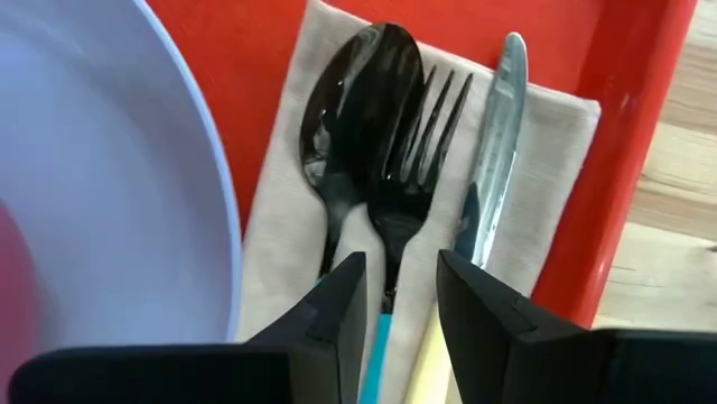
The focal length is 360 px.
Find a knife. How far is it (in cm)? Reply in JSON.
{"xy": [499, 132], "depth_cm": 13.8}
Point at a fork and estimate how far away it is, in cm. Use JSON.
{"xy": [404, 184], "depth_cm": 13.7}
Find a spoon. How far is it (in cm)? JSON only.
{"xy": [372, 76], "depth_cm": 12.7}
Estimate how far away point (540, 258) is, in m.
0.144
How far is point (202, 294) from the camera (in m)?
0.138
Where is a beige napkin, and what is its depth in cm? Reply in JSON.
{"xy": [287, 220], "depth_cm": 14.1}
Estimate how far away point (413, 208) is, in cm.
13.9
